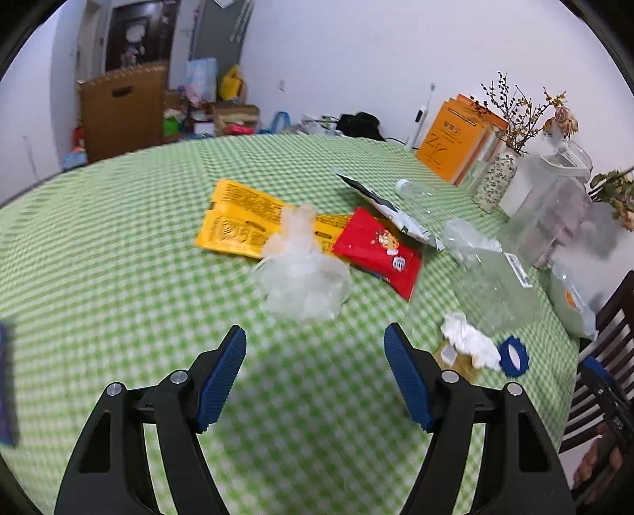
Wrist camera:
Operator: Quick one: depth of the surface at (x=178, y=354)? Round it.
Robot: Along the camera's viewing axis, the surface at (x=178, y=354) is 0.15 m out.
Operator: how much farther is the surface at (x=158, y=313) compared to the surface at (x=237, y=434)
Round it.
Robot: The range offset of the surface at (x=158, y=313) beyond the surface at (x=237, y=434) is 0.04 m.
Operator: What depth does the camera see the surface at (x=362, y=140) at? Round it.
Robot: The range from the camera to the surface at (x=362, y=140) is 0.59 m.
